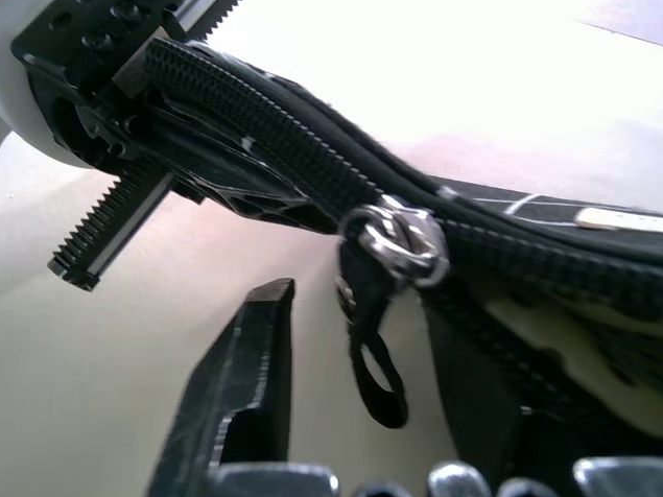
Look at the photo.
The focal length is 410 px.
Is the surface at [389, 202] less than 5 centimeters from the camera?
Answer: No
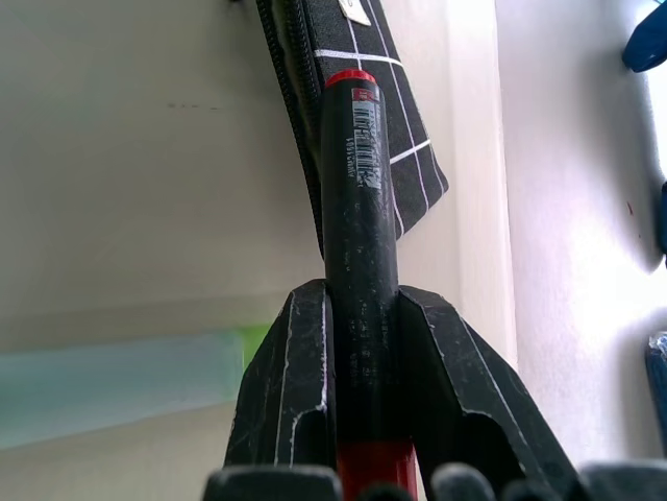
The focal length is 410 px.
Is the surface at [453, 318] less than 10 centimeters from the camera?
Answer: Yes
